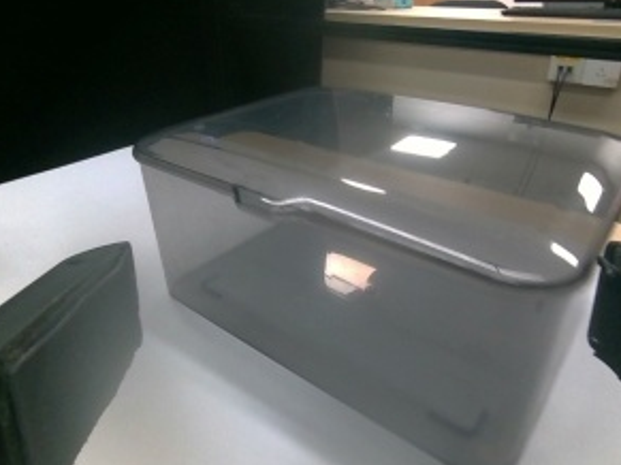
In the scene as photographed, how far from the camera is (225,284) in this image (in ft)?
0.821

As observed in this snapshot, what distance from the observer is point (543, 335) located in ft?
0.503

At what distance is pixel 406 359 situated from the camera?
18.4 centimetres

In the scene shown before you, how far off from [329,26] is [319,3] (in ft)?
0.235

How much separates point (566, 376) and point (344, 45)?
156.1cm

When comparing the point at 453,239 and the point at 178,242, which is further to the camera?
the point at 178,242

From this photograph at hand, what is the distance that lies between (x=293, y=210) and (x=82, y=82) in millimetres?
1180

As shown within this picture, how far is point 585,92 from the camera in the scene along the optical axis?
122.9 cm

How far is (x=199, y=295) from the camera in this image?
0.898 feet

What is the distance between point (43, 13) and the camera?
1.038 meters

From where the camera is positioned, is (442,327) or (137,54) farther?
(137,54)

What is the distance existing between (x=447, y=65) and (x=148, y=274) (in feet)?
4.415

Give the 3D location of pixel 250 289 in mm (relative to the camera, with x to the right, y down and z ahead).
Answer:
(-30, 28, 236)

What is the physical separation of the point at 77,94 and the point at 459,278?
48.96 inches

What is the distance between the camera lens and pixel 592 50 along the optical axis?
89.2cm

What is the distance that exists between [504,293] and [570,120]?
1.367 meters

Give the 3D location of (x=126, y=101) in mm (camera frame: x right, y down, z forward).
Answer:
(-504, -362, 1281)

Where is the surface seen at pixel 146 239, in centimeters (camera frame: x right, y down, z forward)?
(-12.9, 0.6, 36.8)

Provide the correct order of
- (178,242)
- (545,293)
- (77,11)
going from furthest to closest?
(77,11)
(178,242)
(545,293)

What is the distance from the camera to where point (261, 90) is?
4.883ft

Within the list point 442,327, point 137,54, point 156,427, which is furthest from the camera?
point 137,54

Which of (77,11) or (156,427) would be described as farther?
(77,11)

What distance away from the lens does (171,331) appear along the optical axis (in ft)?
0.897
